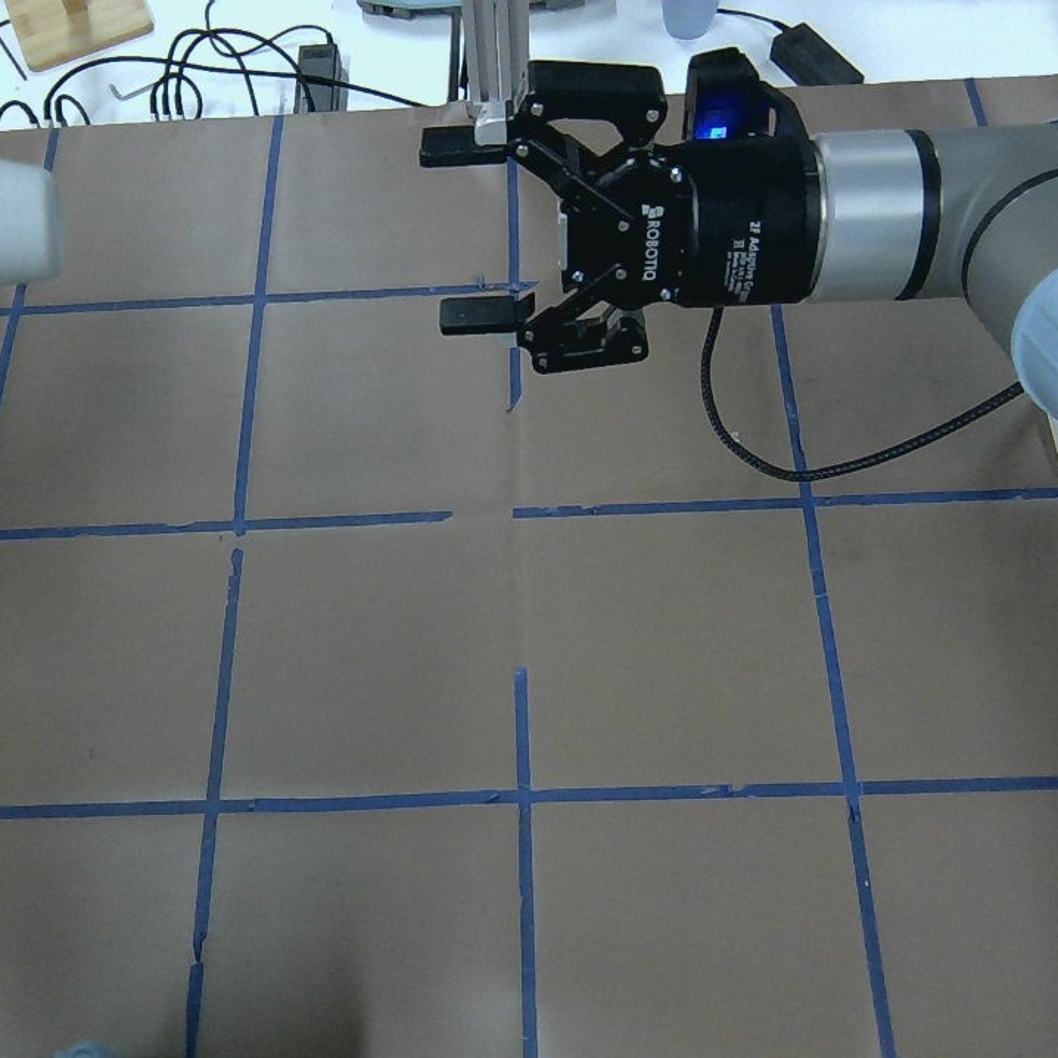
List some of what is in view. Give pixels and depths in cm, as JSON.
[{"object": "wooden board", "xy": [49, 33], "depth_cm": 126.4}, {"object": "black power adapter", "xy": [809, 59], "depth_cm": 115.6}, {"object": "blue cup on desk", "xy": [685, 19], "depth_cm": 118.4}]
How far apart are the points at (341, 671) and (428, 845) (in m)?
0.16
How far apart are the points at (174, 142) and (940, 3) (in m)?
0.90
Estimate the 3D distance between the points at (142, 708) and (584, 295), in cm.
53.6
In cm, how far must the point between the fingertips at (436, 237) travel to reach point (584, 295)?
7.5
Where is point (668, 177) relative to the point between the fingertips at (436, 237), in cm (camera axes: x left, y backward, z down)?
-10.3, 3.8, -1.6
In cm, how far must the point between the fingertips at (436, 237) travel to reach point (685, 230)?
11.8
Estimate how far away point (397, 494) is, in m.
0.90
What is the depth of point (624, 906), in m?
0.75
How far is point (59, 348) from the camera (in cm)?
98.4
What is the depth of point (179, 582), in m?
0.87
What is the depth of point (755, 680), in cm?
81.5
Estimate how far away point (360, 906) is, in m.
0.76
